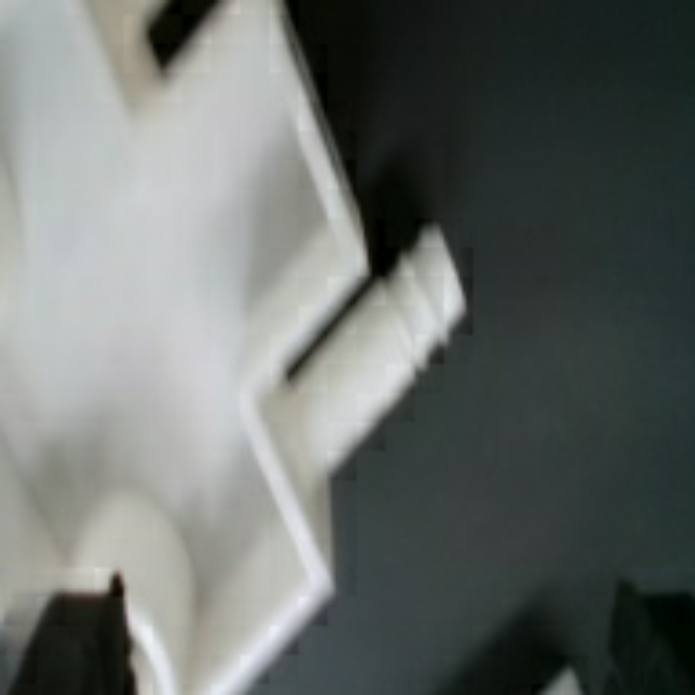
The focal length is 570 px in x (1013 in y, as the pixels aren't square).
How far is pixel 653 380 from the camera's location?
164 mm

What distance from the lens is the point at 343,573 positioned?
0.171 m

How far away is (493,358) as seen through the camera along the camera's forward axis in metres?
0.160

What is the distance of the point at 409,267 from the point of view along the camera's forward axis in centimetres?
13.8

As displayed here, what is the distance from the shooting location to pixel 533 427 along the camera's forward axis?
165 millimetres

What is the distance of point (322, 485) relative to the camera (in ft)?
0.514

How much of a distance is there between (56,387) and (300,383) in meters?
0.068

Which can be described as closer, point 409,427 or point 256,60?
point 256,60

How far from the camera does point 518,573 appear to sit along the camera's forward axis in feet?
0.570

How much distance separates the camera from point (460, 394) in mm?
162

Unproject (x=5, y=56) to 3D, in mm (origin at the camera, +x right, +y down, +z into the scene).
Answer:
(-83, -40, 138)

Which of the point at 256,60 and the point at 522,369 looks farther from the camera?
the point at 522,369

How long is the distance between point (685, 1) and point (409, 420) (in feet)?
0.301

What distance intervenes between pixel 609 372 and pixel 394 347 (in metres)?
0.067

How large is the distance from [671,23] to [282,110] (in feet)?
0.323

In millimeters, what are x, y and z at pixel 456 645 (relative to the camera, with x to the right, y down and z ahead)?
(33, 51, 178)

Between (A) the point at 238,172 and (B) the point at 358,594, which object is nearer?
(A) the point at 238,172

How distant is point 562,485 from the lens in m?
0.169

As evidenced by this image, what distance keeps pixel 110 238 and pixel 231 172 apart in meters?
0.033

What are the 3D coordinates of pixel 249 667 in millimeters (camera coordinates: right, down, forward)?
(-24, 44, 140)

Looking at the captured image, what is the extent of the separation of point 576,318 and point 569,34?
0.140 feet
